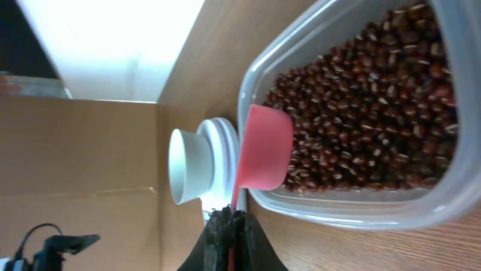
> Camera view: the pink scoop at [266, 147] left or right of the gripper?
Right, judging by the image.
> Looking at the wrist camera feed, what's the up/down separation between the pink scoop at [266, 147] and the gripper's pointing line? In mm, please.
It's 19 mm up.
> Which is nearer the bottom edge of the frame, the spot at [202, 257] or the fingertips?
The spot at [202, 257] is nearer the bottom of the frame than the fingertips.
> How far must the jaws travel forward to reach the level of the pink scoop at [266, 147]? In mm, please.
30 mm or so.
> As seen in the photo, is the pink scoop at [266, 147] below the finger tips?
No.
